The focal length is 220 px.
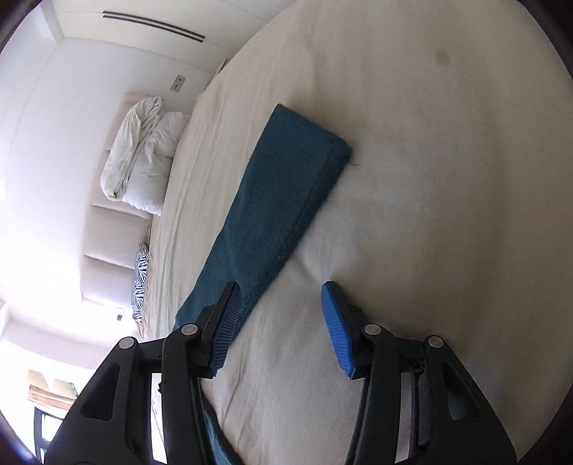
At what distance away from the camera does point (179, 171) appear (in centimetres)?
72.3

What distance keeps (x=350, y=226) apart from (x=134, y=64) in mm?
2318

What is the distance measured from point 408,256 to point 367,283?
0.082ft

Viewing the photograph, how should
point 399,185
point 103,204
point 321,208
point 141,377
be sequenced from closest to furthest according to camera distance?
1. point 141,377
2. point 399,185
3. point 321,208
4. point 103,204

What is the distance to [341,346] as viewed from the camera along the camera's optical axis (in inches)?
2.95

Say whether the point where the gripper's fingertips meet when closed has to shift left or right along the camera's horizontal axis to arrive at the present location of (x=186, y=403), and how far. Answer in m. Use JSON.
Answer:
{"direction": "left", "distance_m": 0.026}

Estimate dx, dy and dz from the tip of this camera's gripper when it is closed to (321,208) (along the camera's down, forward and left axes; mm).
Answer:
(-49, 10, -25)

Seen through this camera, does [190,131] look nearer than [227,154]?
No

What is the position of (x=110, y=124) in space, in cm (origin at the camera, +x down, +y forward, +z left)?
(-86.6, 128.4, 141.2)

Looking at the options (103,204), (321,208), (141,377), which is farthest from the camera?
(103,204)

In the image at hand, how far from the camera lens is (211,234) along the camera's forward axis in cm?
27.6

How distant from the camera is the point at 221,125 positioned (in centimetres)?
36.5

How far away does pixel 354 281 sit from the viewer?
109 mm

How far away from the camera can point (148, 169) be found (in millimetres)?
958

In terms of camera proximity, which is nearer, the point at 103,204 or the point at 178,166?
the point at 178,166

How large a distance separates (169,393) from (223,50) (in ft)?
6.592

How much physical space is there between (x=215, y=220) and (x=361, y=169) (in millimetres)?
200

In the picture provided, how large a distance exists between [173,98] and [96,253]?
57.98 inches

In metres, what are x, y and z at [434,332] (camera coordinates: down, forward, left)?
(0.044, 0.068, -0.065)

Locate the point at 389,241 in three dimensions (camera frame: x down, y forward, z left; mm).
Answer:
(6, 97, -53)

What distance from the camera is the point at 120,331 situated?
1.683 meters

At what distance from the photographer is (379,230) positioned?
10.3 centimetres

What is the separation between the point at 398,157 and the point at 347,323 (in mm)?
85

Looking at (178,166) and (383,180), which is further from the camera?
(178,166)

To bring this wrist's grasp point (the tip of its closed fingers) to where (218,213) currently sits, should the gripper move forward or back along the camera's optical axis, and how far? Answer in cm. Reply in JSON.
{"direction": "forward", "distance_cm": 13.9}

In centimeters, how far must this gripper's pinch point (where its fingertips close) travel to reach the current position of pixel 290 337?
3.7

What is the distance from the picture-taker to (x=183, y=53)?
1.361m
